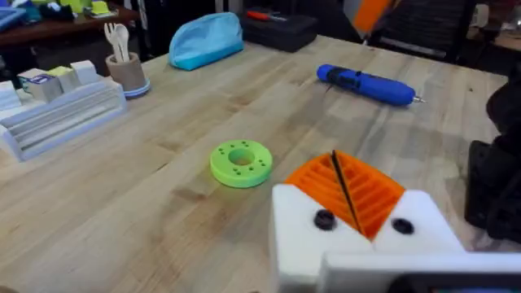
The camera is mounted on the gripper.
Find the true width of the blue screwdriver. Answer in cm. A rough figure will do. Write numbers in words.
four centimetres

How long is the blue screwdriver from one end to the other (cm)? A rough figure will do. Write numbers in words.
twenty-three centimetres

